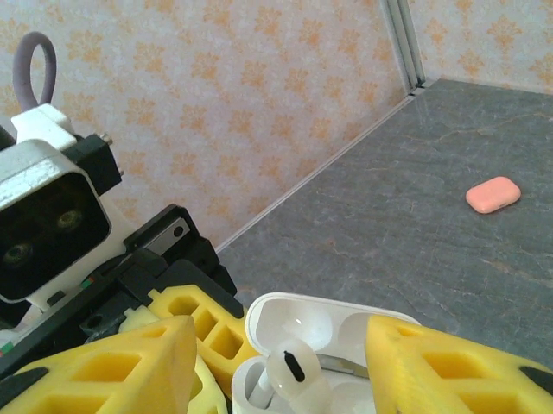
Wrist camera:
To line up with the white charging case at [331, 325], does the gripper go right or left?
right
Retreating from the white earbud at [295, 373]: gripper down or up in the image?
up
Picture the gripper moving 3 centimetres forward the way it points: would its fingertips end up past the white charging case at [331, 325]? Return a boolean.
true
